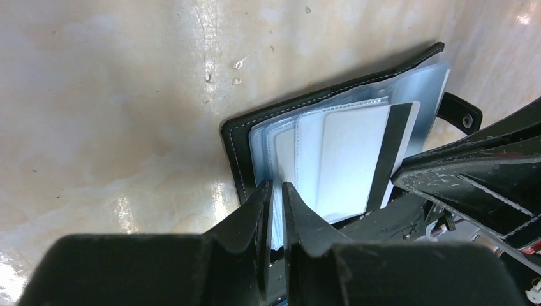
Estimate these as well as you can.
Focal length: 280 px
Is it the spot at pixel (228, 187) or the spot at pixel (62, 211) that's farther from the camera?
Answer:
spot at pixel (228, 187)
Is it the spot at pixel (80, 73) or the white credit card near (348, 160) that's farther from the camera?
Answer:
white credit card near (348, 160)
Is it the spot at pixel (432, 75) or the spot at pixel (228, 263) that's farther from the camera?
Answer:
spot at pixel (432, 75)
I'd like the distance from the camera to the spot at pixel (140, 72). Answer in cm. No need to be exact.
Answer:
9
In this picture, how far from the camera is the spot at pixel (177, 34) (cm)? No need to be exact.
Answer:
9
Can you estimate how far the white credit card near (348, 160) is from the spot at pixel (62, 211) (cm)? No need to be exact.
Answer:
13
